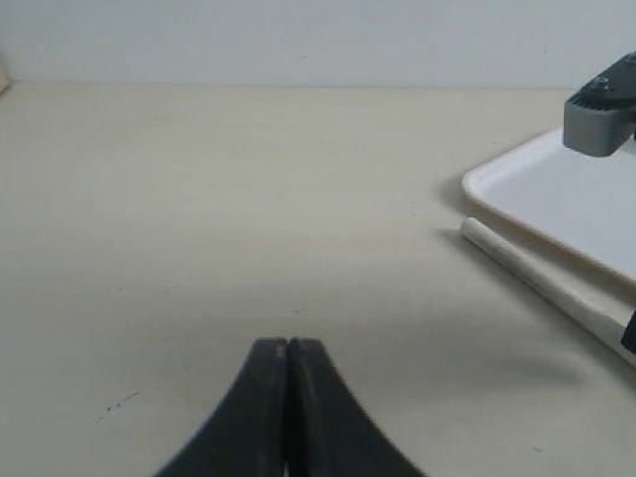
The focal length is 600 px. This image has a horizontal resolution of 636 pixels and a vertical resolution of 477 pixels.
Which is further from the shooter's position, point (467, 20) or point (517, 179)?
point (467, 20)

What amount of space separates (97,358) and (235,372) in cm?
8.1

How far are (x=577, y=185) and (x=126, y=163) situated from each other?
0.381 metres

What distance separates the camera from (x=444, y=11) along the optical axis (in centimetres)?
61.1

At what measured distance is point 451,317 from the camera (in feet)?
1.240

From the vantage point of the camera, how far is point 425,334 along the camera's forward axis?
366mm

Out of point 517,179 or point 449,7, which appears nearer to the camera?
point 517,179

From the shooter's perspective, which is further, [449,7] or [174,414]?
[449,7]

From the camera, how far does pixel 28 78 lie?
65.5 cm

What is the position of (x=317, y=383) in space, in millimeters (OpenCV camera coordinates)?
(0, 23, 97)

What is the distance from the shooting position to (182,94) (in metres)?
0.641

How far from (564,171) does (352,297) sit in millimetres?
246

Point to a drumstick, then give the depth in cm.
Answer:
[535,279], 40.6 cm

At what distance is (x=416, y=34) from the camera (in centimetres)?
62.5

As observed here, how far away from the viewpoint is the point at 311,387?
0.095 m

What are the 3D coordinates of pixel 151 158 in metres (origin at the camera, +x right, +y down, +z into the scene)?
(-0.150, -0.072, 0.531)

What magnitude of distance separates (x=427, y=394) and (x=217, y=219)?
210 mm

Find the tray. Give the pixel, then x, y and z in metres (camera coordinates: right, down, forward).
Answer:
(547, 190), at (0.185, -0.039, 0.498)

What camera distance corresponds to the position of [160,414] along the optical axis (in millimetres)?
316
